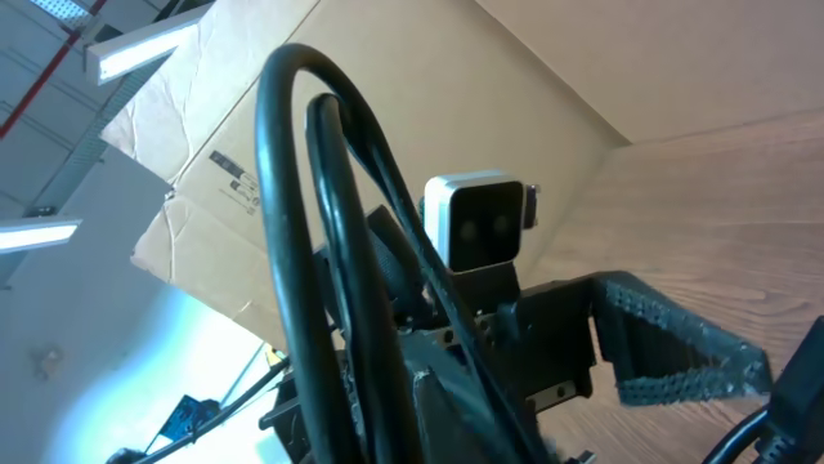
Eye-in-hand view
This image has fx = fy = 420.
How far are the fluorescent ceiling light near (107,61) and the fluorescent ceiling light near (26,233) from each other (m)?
1.605
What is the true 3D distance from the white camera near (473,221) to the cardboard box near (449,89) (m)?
0.713
